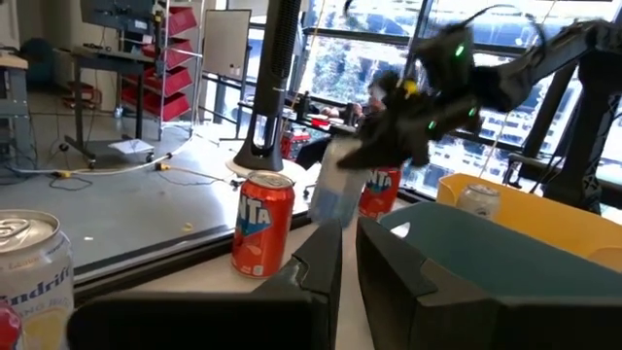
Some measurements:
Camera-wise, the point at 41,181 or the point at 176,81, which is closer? point at 41,181
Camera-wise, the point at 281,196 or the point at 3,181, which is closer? point at 281,196
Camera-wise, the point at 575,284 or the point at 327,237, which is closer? point at 327,237
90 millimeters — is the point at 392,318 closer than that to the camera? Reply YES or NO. YES.
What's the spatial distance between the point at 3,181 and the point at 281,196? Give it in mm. 3110
